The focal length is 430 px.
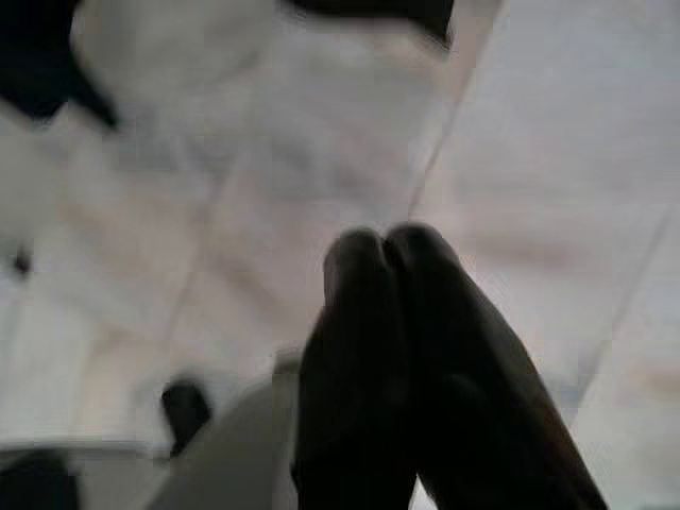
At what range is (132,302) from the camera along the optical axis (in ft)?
2.192

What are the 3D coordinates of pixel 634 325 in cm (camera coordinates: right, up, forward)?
(41.4, -11.1, 61.2)

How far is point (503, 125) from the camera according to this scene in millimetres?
622

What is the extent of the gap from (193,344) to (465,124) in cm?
52.6

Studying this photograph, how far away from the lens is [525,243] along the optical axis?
621 millimetres

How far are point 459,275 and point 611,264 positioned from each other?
2.135ft

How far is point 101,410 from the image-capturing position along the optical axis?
670mm

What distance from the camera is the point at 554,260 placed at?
61.9 cm

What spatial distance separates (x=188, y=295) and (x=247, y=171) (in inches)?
8.34

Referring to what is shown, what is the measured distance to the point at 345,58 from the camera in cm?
64.1

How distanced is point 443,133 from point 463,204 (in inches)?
4.28

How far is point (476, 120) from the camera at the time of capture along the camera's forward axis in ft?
2.051

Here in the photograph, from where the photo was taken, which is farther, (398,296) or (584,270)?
(584,270)

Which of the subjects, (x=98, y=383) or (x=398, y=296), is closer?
(x=398, y=296)

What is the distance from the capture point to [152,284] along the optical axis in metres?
0.666

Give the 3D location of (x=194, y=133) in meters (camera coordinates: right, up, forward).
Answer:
(-0.237, 0.181, 0.670)

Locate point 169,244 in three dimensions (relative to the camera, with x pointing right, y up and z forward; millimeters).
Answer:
(-274, 5, 664)

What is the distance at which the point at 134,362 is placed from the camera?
66.5 centimetres

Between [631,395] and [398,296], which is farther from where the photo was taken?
[631,395]

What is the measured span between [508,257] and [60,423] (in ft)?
2.452

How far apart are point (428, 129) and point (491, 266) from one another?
0.221 meters
